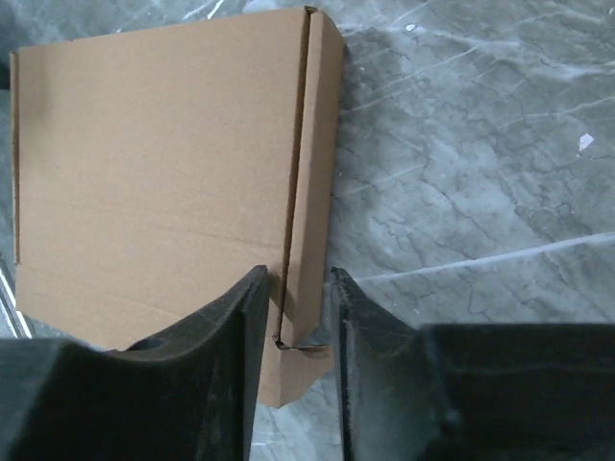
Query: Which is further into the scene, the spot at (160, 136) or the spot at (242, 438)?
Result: the spot at (160, 136)
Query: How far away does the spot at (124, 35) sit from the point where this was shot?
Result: approximately 18.1 centimetres
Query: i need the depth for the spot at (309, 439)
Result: approximately 18.7 centimetres
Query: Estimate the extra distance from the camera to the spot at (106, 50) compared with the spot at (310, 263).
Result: approximately 2.8 centimetres
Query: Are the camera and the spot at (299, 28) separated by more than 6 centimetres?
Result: yes
